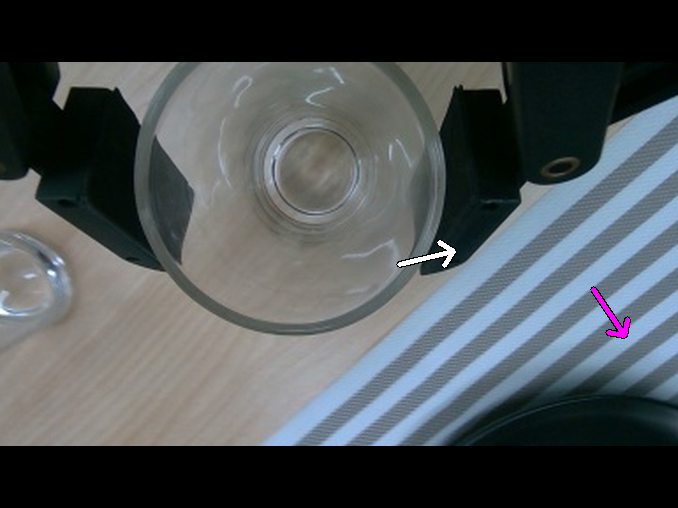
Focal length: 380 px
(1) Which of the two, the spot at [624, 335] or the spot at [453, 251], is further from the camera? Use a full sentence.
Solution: As for the spot at [624, 335] and the spot at [453, 251], the farther away is the spot at [624, 335].
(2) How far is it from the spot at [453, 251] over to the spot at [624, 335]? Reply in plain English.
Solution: Straight-line distance, the spot at [453, 251] to the spot at [624, 335]: 194 mm.
